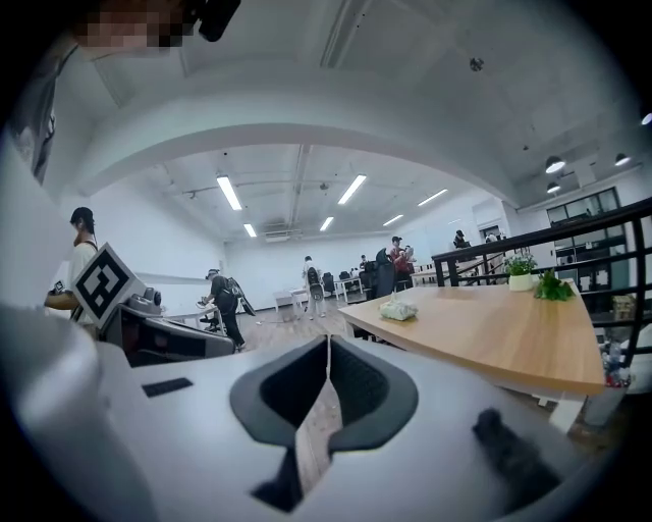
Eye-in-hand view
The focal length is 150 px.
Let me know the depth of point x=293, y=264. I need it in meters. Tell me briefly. Looks like 5.79 m.
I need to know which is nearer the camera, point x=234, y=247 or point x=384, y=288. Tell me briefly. Point x=384, y=288.
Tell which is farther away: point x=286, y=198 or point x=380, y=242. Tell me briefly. Point x=380, y=242 sits farther back.
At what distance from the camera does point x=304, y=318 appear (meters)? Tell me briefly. Close to 3.88 m.
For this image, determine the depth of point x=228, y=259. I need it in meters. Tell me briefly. Close to 5.41 m.
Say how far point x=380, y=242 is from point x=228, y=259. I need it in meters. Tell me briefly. Estimated: 6.23 m.
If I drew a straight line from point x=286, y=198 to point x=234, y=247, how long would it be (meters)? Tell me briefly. roughly 3.08 m
